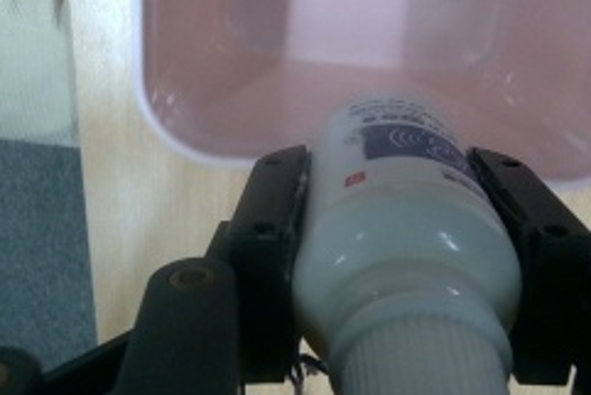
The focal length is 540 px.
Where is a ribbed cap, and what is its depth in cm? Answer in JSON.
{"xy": [423, 376], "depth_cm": 5.7}
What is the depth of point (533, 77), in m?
0.244
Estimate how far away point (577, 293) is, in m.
0.076
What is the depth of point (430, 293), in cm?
6.5
